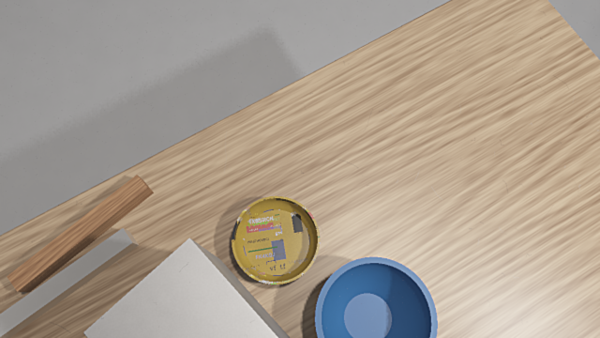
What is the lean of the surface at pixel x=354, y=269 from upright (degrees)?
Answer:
18 degrees
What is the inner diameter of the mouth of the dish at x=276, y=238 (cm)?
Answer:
6.4 cm
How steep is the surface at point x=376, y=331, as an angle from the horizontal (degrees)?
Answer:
0 degrees
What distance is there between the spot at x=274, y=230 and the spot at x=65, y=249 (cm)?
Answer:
16.1 cm
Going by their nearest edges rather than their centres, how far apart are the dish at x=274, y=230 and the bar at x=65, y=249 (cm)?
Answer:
7.7 cm
